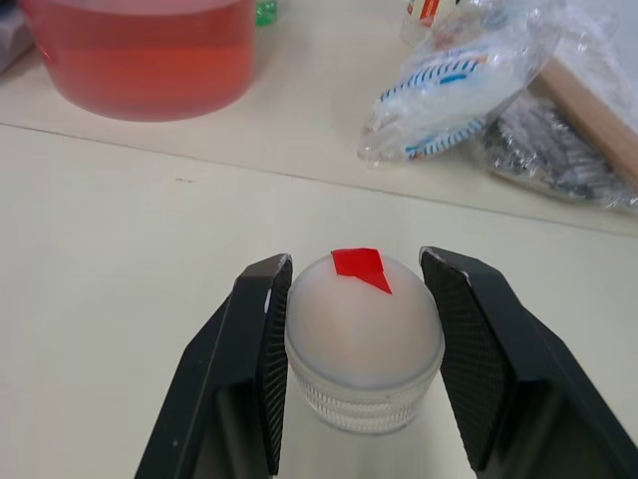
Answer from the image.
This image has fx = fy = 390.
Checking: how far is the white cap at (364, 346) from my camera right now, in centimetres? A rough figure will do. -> 8 cm
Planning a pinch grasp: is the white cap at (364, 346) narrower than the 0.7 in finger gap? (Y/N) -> N
